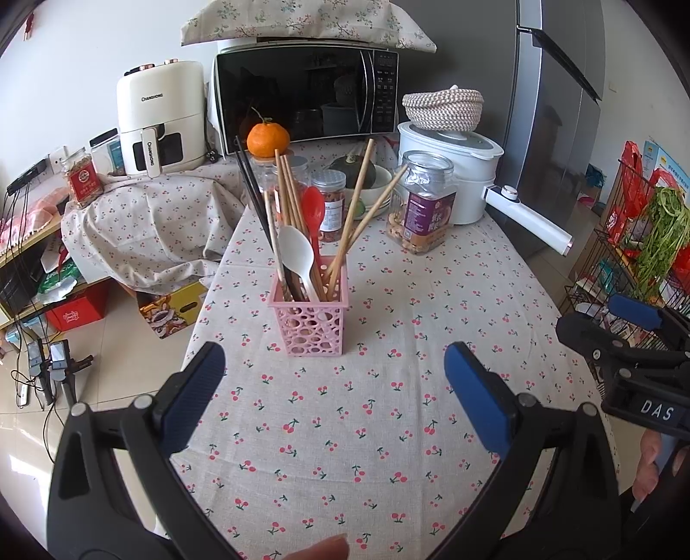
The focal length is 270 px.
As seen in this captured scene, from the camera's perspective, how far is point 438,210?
0.41 m

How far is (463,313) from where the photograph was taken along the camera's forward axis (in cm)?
35.6

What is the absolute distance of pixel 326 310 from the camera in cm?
25.1

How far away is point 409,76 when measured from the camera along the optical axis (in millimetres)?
688

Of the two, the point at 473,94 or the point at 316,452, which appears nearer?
the point at 316,452

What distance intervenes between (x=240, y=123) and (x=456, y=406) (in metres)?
0.63

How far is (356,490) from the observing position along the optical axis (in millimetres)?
188

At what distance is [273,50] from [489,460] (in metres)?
0.76

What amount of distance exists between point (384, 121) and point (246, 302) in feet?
1.88

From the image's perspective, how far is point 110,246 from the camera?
48.9 centimetres

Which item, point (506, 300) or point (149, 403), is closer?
point (149, 403)

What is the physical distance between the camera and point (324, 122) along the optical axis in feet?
1.88

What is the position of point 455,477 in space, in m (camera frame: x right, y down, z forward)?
(0.125, 0.212, 0.188)

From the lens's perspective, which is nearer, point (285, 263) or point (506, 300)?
point (285, 263)

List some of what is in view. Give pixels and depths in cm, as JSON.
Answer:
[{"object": "holder", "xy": [308, 319], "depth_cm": 26.1}]

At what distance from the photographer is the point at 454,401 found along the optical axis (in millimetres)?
256

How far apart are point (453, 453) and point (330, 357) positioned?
187mm

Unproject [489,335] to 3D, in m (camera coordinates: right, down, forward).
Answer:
(0.222, 0.093, 0.323)
